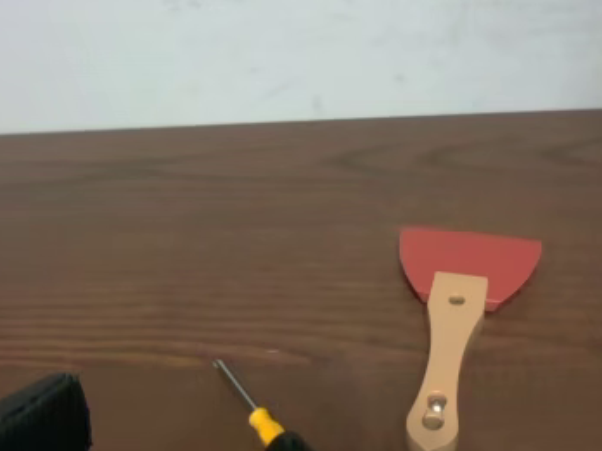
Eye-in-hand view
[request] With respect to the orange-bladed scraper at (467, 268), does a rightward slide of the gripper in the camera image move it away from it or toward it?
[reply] toward it
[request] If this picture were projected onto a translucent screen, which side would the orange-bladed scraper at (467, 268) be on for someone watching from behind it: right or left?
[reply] left
